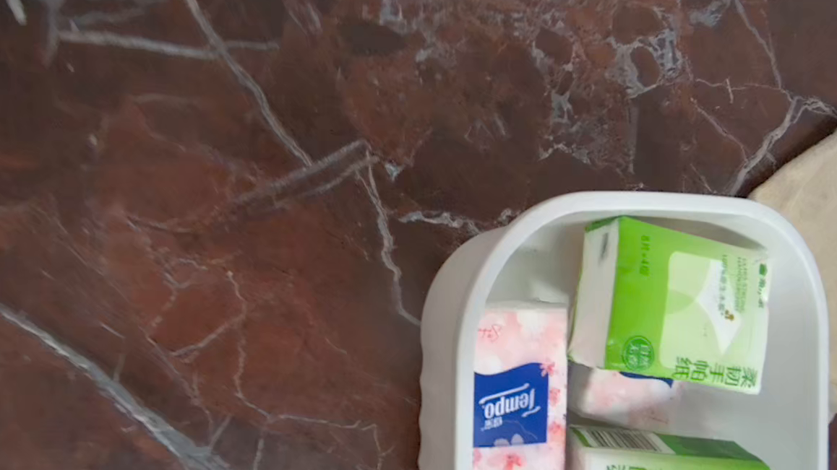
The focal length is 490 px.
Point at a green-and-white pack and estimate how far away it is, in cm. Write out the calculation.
Pixel: (672, 291)
Edge pixels: (579, 287), (767, 317)
Size in the image = sqrt((767 - 579)**2 + (317 - 287)**2) = 190 px
Real size ~ 7.4 cm
Depth = focal length * real size / size in the image = 490 * 7.4 / 190 = 19.1 cm
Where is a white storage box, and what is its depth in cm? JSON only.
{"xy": [479, 273], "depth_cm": 14.6}
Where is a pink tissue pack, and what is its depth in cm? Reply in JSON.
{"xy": [522, 330], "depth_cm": 18.8}
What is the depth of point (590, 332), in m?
0.183
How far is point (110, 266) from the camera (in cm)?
17.0
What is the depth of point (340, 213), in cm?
19.7
